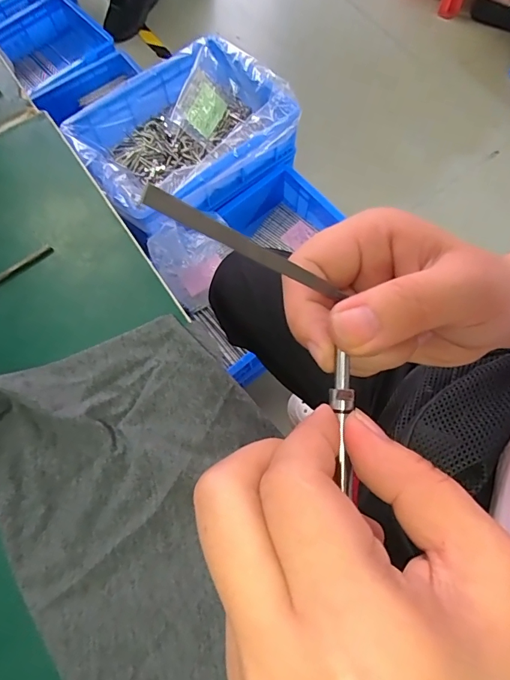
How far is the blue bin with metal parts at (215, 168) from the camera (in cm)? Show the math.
Opposite edges: (104, 192), (282, 79)
Actual size: about 43.5 cm
Size in the image = sqrt((282 - 104)^2 + (192 - 79)^2) = 211 px
Focal length: about 420 px
Distance = focal length * actual size / size in the image = 420 * 43.5 / 211 = 86.6 cm
